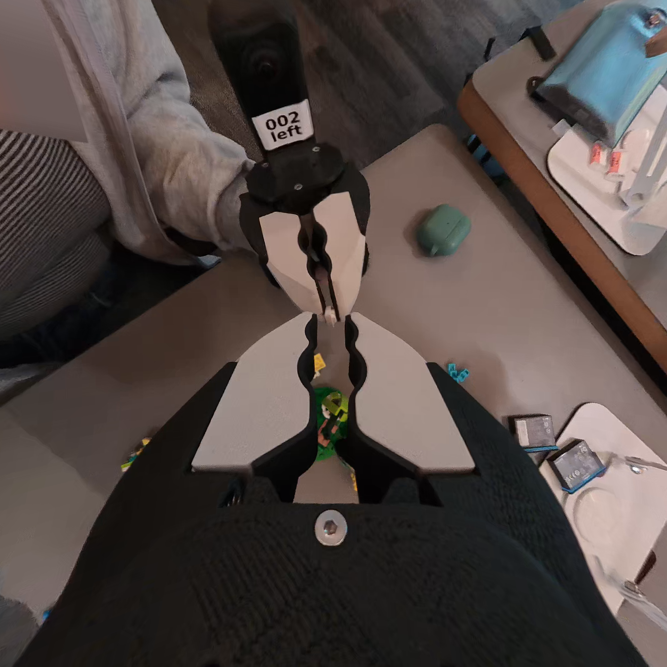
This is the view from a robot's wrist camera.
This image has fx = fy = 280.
* **camera depth of the point at (406, 227):** 13.8 inches
* **camera range to the point at (369, 489):** 10.9 inches
* **excess range of the green earbud case near (444, 229) relative to the small build near (330, 415):** 1.9 inches
* **d(the small build near (330, 415), the green earbud case near (444, 229)):** 9.7 inches
* **lens-to-point at (542, 346) distance:** 14.0 inches
* **additional distance the point at (418, 81) beyond the point at (573, 35):** 34.1 inches
* **nearer to lens (the point at (630, 273) / the point at (48, 532)):** The point at (48, 532)
* **distance between the point at (418, 81) and the point at (48, 532):** 68.1 inches
